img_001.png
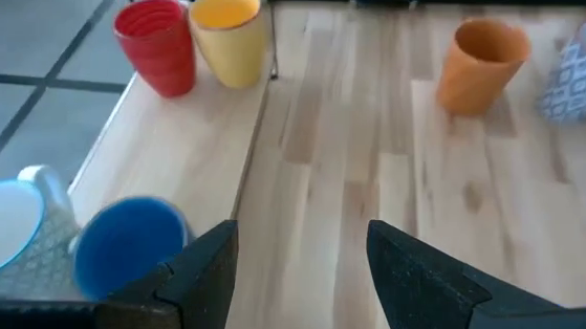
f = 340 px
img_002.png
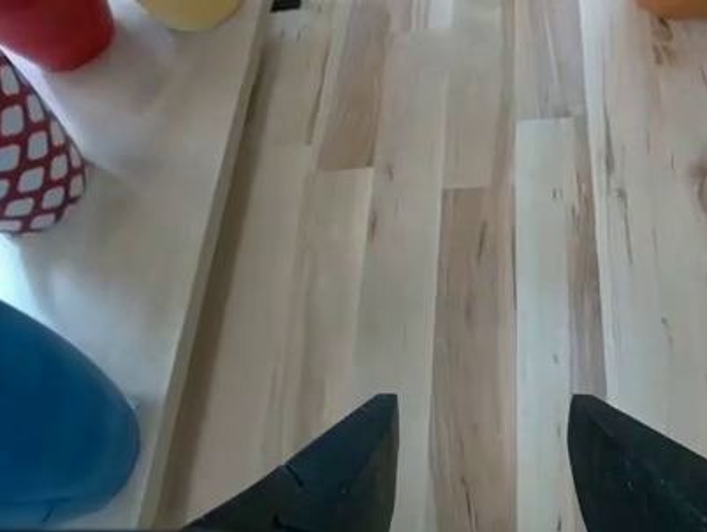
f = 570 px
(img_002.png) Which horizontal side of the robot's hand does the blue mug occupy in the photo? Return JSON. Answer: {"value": "left"}
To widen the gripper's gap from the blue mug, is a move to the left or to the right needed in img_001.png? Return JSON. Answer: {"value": "right"}
